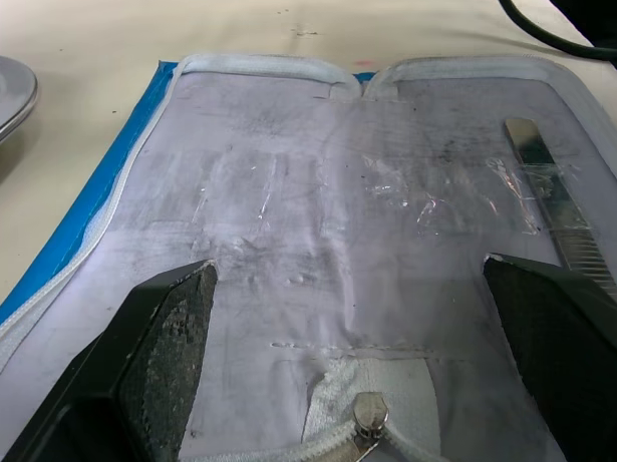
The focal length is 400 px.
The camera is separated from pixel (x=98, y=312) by 0.104 meters.
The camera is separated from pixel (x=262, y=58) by 0.189 meters.
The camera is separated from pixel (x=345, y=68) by 0.198 meters.
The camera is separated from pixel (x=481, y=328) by 0.096 meters.
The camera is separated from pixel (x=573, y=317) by 0.066 meters.
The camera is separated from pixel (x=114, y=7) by 0.269 meters.
